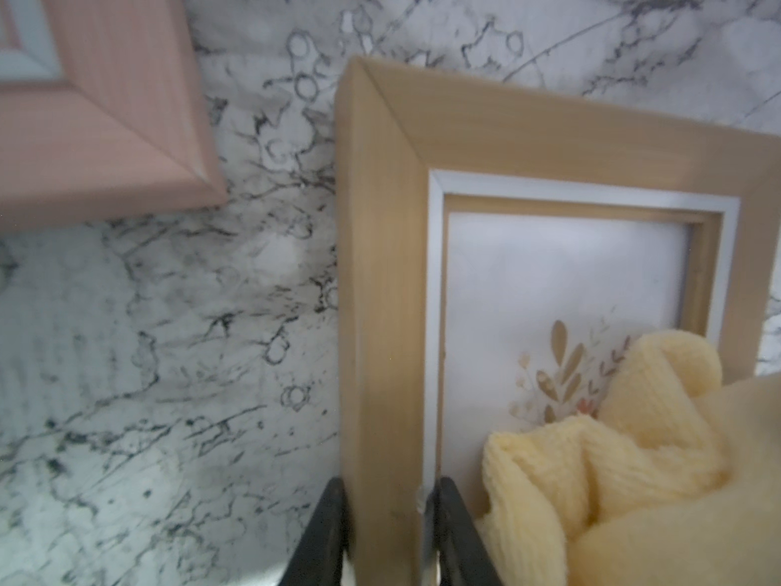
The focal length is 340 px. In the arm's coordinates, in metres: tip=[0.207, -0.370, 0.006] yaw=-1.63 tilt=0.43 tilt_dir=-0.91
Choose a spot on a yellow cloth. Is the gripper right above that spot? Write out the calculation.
Yellow cloth: at (618, 466)
Spot straight below the gripper: (380, 492)
Gap right in the picture ≈ 0.058 m
Gap up in the picture ≈ 0.010 m
Picture right, in the arm's axes = (cos(yaw), sin(yaw)) = (cos(-1.63), sin(-1.63)) = (-0.059, -0.998)
Picture up, in the arm's axes = (-sin(yaw), cos(yaw)) = (0.998, -0.059)
Move = gap right × picture right + gap up × picture up = 0.058 × (-0.059, -0.998) + 0.010 × (0.998, -0.059) = (0.007, -0.058) m
New position = tip + move = (0.207, -0.370) + (0.007, -0.058) = (0.214, -0.428) m
Distance to move = √(0.007² + (-0.058)²) = 0.058 m
Lined up (within 0.02 m)? 0.058 ≥ 0.02, so no
